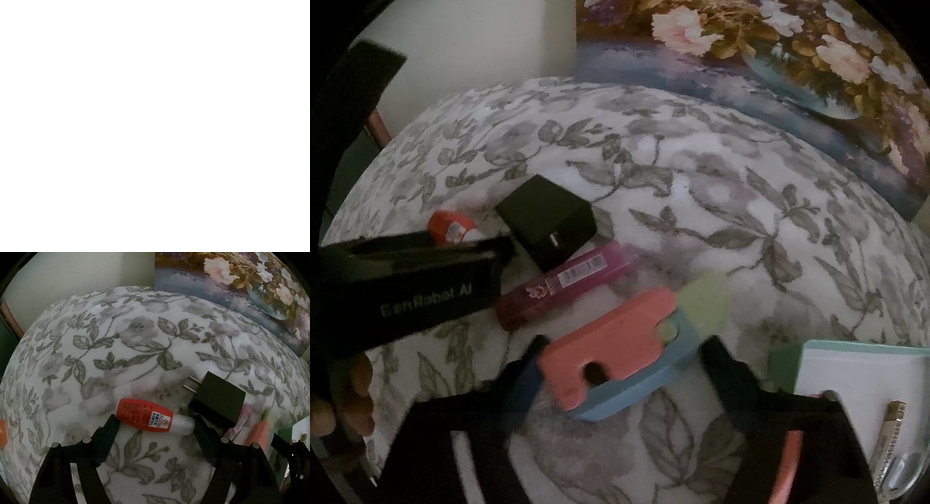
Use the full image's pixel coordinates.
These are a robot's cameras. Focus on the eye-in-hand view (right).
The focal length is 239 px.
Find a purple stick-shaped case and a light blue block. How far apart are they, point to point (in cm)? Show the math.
Purple stick-shaped case: at (562, 287), depth ≈ 12.0 cm
Light blue block: at (639, 384), depth ≈ 9.3 cm
Difference across the image ≈ 5.5 cm
Depth difference = 12.0 − 9.3 = 2.7 cm
Total distance = √(difference across the image² + depth difference²) = √(5.5² + 2.7²) = 6.1 cm
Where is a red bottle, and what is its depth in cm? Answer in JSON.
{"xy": [449, 230], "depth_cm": 13.1}
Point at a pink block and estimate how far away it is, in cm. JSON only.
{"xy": [616, 340], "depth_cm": 9.9}
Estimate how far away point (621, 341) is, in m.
0.099
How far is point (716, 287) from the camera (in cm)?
11.6
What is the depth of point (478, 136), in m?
0.215
